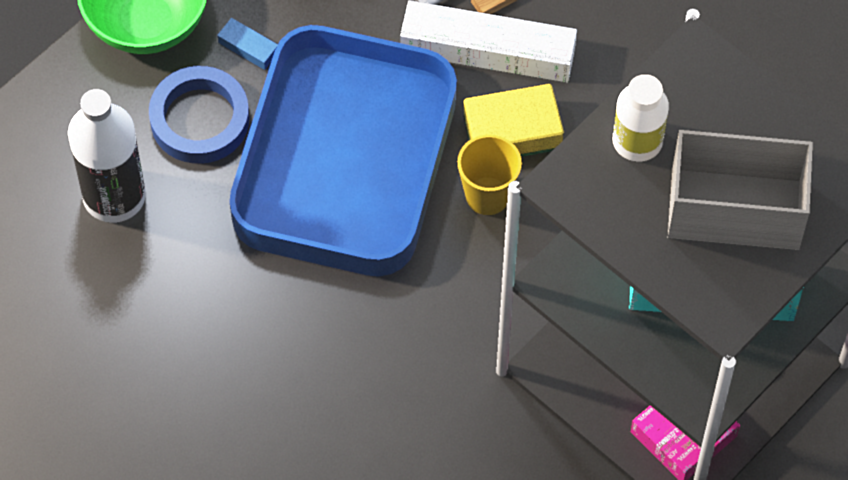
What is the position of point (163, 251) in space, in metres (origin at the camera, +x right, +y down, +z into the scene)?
(-0.276, 0.012, 3.046)

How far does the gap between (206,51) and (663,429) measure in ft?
2.194

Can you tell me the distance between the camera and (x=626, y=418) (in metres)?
2.953

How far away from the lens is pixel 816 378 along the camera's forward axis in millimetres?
2974

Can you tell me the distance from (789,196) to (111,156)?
2.391ft

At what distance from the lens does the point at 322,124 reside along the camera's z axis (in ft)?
10.206

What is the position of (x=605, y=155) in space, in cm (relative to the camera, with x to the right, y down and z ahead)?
(16.6, -7.7, 262.8)

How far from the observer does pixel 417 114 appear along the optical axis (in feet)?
10.226

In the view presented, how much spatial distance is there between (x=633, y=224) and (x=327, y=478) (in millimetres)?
511

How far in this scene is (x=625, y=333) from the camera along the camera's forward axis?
9.094ft

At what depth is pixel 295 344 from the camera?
2.999 metres

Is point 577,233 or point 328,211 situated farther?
point 328,211

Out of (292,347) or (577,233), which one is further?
(292,347)

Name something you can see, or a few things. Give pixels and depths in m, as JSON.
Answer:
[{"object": "cup", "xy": [488, 172], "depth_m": 3.075}, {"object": "bottle", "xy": [641, 119], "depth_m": 2.562}]

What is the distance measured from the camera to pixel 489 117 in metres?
3.076

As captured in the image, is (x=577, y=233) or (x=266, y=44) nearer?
(x=577, y=233)

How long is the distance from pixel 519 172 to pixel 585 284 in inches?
12.64

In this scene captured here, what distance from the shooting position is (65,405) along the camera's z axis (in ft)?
9.735
